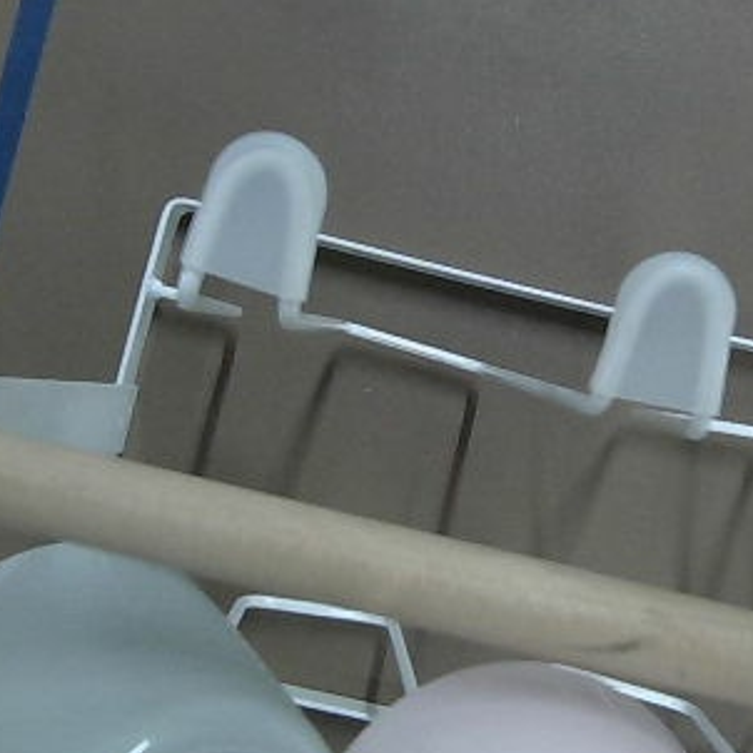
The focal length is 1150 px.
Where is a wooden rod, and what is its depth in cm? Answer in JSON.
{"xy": [215, 529], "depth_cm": 16.4}
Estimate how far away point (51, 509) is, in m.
0.164
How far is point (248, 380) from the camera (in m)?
0.334
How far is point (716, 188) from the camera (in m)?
0.343
